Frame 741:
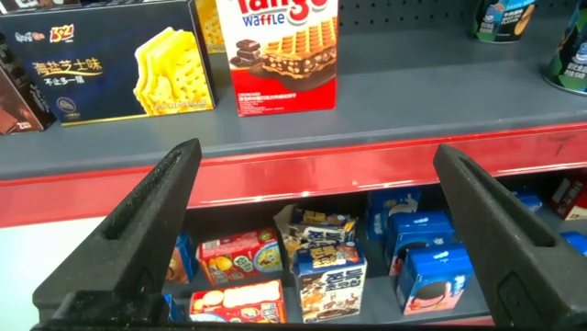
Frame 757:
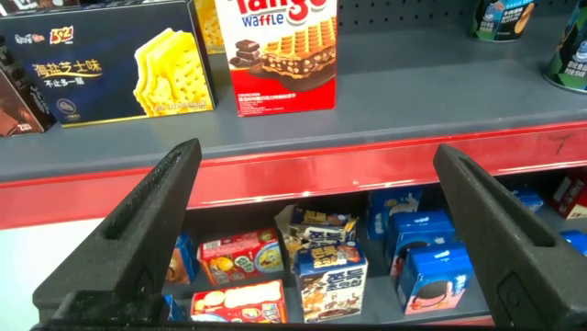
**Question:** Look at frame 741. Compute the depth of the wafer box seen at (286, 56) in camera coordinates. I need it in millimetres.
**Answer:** 261mm.

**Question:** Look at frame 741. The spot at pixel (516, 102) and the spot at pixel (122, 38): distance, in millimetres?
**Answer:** 372mm.

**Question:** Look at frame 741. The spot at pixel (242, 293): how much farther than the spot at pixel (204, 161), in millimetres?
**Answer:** 240mm.

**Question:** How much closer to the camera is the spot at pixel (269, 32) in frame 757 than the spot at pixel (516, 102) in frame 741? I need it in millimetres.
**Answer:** 48mm.

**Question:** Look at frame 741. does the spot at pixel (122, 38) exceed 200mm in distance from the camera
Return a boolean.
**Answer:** True

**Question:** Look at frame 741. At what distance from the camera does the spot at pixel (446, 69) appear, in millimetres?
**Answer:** 361mm.

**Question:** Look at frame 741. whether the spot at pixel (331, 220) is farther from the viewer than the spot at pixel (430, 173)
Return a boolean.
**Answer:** True

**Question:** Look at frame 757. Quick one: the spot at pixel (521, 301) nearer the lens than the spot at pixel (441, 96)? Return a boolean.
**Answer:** True

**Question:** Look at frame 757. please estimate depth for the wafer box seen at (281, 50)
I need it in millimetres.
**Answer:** 259mm.

